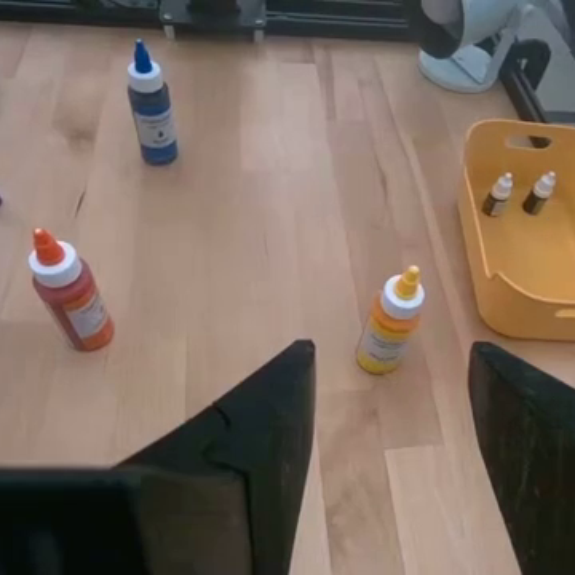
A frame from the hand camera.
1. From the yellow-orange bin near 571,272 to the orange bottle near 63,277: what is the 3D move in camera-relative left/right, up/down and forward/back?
left 0.390m / down 0.007m / back 0.173m
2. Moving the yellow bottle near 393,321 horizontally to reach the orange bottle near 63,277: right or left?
left
